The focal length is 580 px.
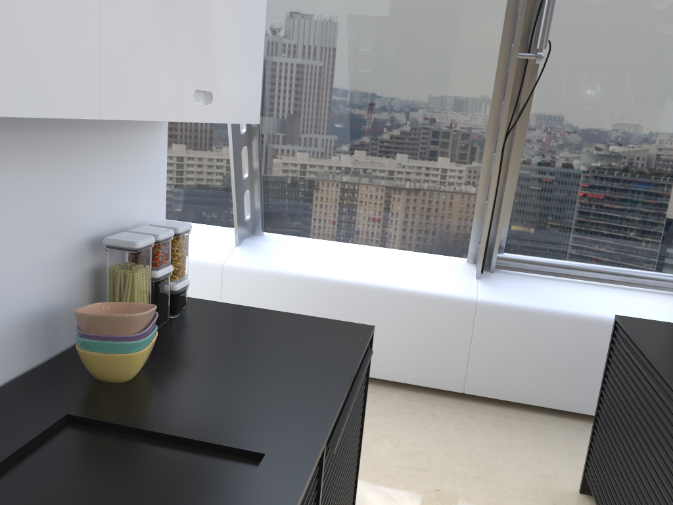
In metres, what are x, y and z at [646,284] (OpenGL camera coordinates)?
(1.83, -0.19, -3.45)

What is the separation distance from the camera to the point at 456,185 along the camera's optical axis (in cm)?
357

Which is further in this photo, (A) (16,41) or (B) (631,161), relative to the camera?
(B) (631,161)

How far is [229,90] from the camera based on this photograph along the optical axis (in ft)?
5.66

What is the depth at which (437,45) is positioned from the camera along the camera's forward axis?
322 centimetres

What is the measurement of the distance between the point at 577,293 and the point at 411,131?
1.36 meters

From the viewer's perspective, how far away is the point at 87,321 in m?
1.41

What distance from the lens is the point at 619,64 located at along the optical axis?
3.06 metres

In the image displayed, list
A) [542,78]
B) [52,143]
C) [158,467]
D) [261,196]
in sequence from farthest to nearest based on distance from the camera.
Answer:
[261,196]
[542,78]
[52,143]
[158,467]

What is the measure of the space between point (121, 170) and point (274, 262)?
6.02 feet

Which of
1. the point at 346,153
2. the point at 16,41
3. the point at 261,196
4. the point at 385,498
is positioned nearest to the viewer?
the point at 16,41

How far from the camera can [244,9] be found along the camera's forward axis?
175cm

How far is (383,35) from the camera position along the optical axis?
3258 millimetres

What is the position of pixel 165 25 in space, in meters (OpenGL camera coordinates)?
(-0.39, 0.51, -1.32)

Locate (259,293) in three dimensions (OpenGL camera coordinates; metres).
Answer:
(-0.47, -0.25, -3.58)

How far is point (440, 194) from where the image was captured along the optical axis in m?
3.62

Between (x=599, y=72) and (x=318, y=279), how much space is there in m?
1.91

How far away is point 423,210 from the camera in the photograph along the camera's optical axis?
370cm

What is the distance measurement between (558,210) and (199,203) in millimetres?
2352

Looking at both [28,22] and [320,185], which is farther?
[320,185]

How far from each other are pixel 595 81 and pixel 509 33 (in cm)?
53

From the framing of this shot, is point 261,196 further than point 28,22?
Yes

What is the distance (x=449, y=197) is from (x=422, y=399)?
1.24 metres
